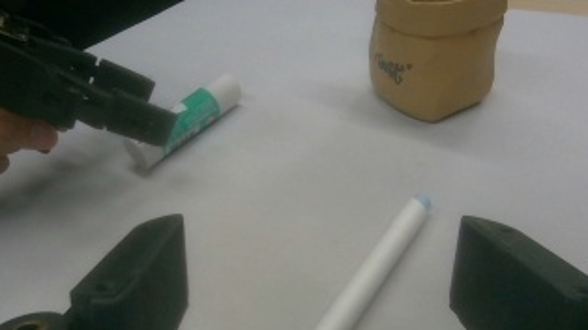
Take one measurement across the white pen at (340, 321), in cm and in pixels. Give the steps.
Actual size ≈ 1.2 cm
Edges: (326, 312), (351, 329)
Size in the image = √((351 − 326)² + (329 − 312)²) = 30 px
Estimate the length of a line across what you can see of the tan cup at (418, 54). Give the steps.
Actual size ≈ 7.7 cm
Edges: (369, 54), (493, 54)
Size in the image = 493 − 369 = 124 px
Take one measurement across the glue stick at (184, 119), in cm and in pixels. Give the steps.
Actual size ≈ 2.4 cm
Edges: (176, 108), (195, 136)
Size in the image = √((195 − 176)² + (136 − 108)²) = 34 px
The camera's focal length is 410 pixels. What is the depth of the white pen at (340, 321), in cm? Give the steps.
Distance = focal length × actual size ÷ size in the image = 410 × 1.2 ÷ 30 = 16.4 cm
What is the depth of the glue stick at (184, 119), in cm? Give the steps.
Distance = focal length × actual size ÷ size in the image = 410 × 2.4 ÷ 34 = 28.9 cm
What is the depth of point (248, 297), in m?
0.199
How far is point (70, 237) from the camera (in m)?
0.251
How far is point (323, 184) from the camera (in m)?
0.247
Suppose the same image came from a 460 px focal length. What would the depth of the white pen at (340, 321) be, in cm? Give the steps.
Distance = focal length × actual size ÷ size in the image = 460 × 1.2 ÷ 30 = 18.4 cm
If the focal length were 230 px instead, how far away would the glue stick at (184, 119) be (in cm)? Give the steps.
Distance = focal length × actual size ÷ size in the image = 230 × 2.4 ÷ 34 = 16.2 cm
